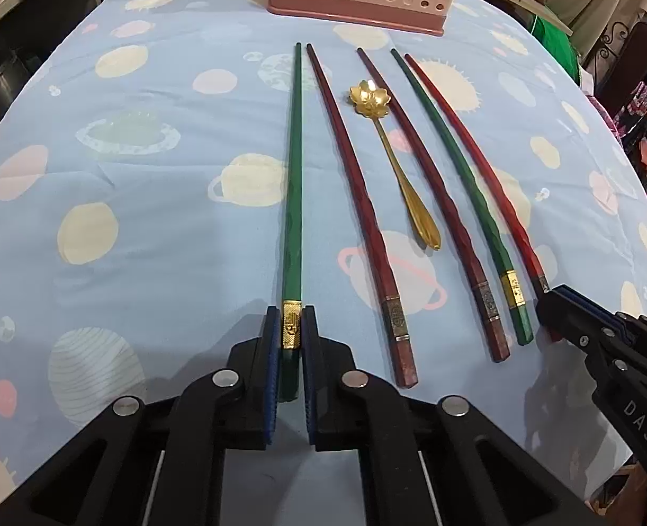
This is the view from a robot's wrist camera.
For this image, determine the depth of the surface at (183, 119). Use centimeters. around 16.1 centimetres
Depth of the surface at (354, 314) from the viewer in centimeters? around 13.5 centimetres
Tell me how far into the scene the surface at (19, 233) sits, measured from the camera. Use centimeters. around 11.6 centimetres
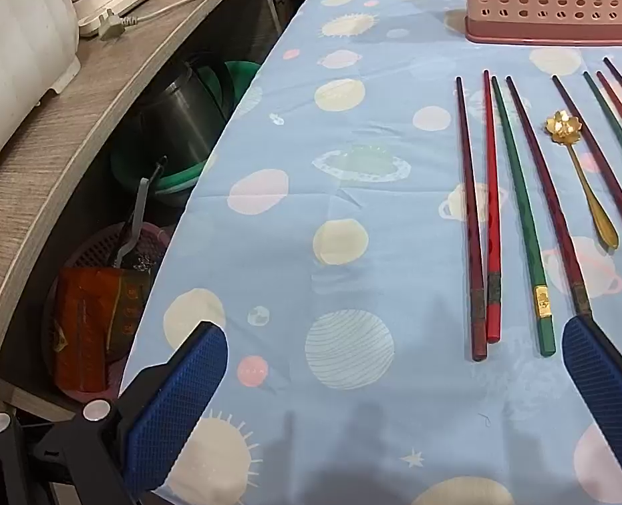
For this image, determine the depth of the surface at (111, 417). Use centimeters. around 7.6 centimetres
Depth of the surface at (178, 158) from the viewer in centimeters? around 61.8 centimetres
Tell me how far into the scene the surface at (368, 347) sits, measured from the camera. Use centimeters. around 21.5 centimetres
